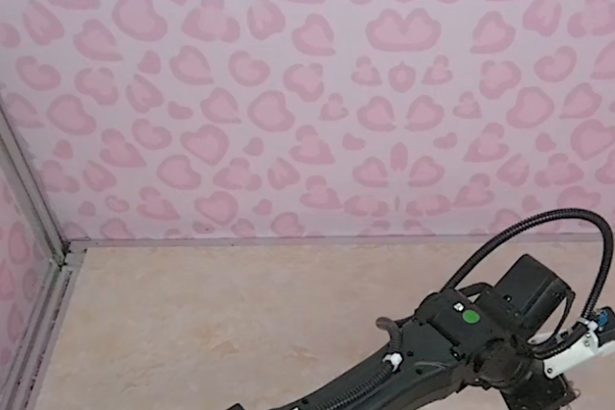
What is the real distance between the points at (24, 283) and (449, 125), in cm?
73.4
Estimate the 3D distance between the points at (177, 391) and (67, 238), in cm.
40.8
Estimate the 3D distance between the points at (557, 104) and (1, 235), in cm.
87.1
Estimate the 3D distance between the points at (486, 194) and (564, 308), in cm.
52.7
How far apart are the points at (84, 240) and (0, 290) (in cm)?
19.4
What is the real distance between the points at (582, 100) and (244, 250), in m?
0.593
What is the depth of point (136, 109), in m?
1.062
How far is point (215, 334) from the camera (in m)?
1.111
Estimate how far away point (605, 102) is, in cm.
106.3
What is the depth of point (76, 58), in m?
0.996
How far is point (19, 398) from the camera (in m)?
1.070
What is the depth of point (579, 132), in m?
1.105
